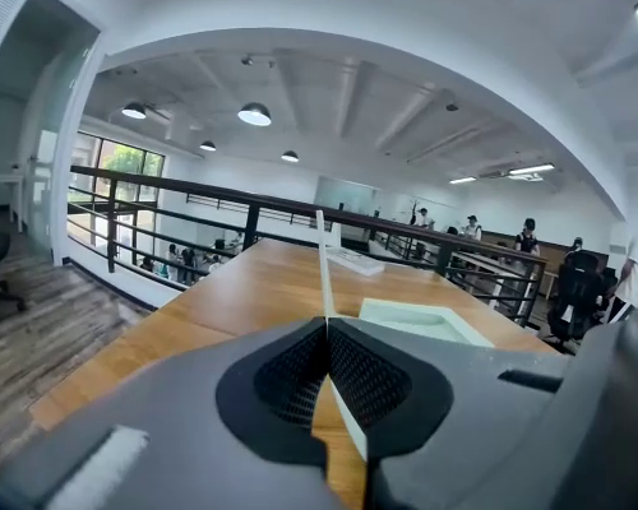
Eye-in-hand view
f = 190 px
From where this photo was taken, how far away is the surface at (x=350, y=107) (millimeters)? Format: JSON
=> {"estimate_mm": 4068}
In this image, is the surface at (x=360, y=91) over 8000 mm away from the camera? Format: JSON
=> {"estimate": false}
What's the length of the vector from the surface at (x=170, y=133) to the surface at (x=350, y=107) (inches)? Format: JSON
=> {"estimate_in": 184.7}
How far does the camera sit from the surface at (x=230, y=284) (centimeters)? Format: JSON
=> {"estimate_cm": 47.3}
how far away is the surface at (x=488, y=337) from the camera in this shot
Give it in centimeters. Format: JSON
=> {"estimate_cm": 41.5}
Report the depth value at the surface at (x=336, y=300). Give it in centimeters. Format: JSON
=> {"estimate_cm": 52.2}
